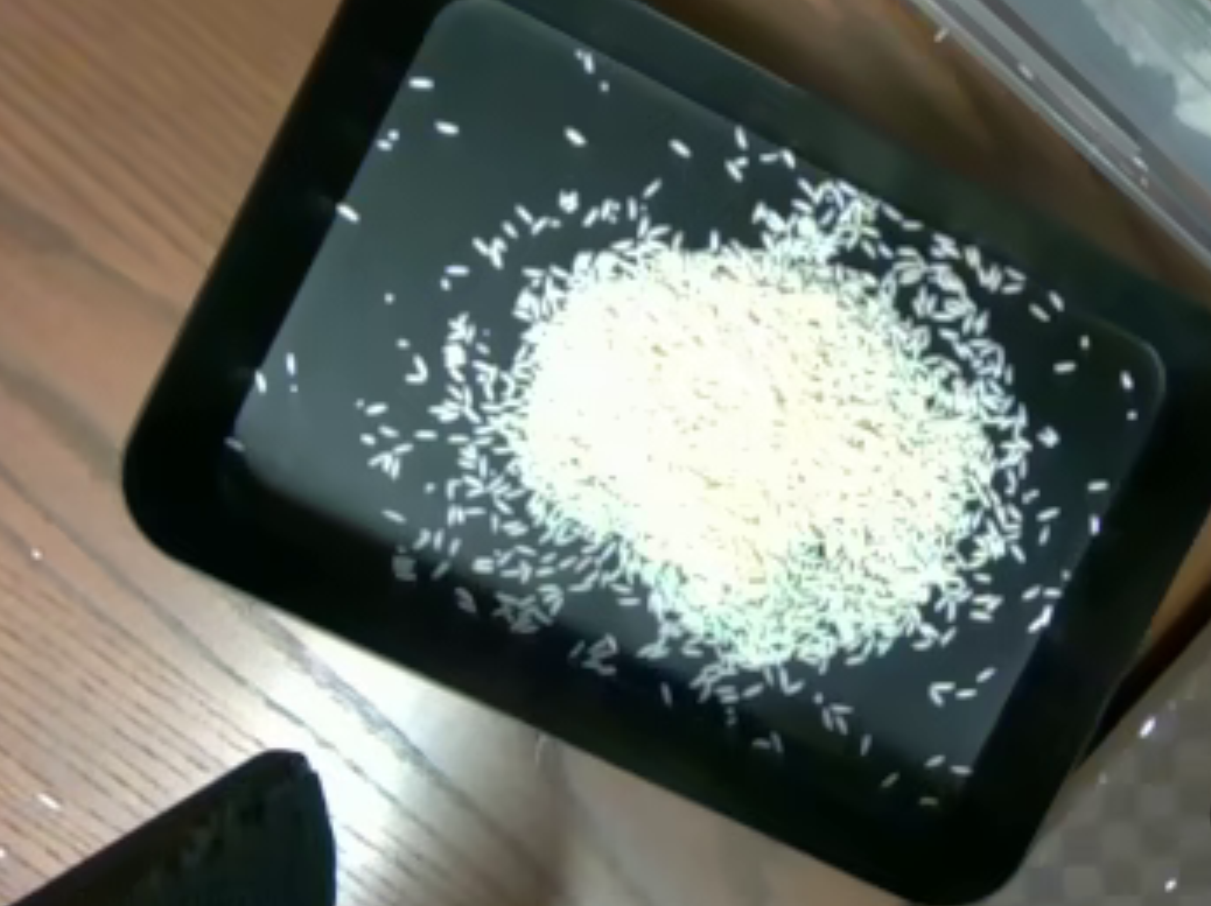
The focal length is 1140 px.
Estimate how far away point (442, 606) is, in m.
0.343
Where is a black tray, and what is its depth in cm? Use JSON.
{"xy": [600, 106], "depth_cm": 33.7}
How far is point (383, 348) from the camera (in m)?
0.338
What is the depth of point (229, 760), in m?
0.345
